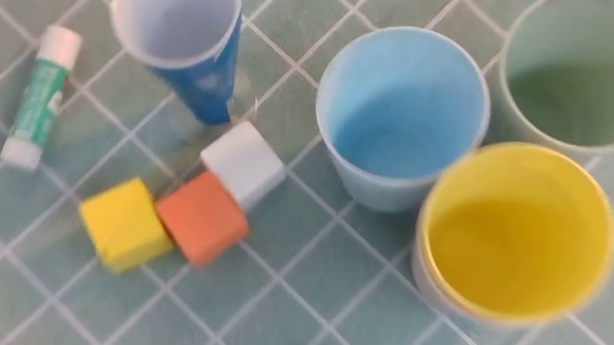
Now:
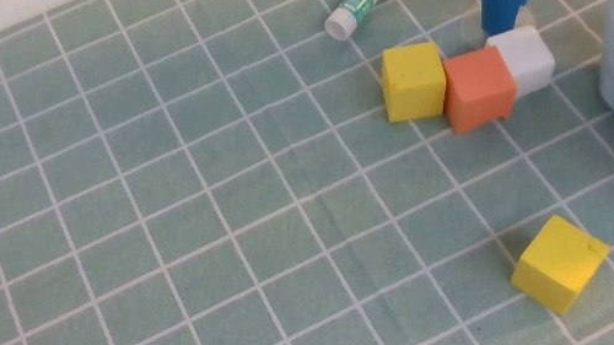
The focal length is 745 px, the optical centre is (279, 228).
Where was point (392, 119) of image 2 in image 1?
[120, 270]
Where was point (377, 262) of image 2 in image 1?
out of view
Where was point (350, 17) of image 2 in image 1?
[29, 148]
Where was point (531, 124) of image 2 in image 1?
[276, 233]
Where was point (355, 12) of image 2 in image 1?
[33, 138]
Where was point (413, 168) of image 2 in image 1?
[159, 327]
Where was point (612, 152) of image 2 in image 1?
[368, 248]
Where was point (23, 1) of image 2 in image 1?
out of view
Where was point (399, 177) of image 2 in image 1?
[146, 343]
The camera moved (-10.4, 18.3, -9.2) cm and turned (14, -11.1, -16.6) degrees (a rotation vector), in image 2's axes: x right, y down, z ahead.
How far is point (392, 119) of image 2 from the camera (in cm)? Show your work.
Same point in image 1: (120, 270)
Lens distortion: small
Corrected for the turn = (120, 270) rotated by (-14, 11.1, 16.6) degrees = (230, 426)
Disparity in y = 426 - 119 = 307 px
Pixels from centre = 426 - 228 = 198 px
Depth = (focal length * move down - pixels from centre * move ahead) / disparity = (745 * 18.3 - 198 * (-9.2)) / 307 = (13633.5 - (-1821.6)) / 307 = 15455.1 / 307 = 50.3 cm
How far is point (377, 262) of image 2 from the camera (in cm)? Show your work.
Same point in image 1: out of view, so can't triangulate
Estimated depth ≈ 46.2 cm
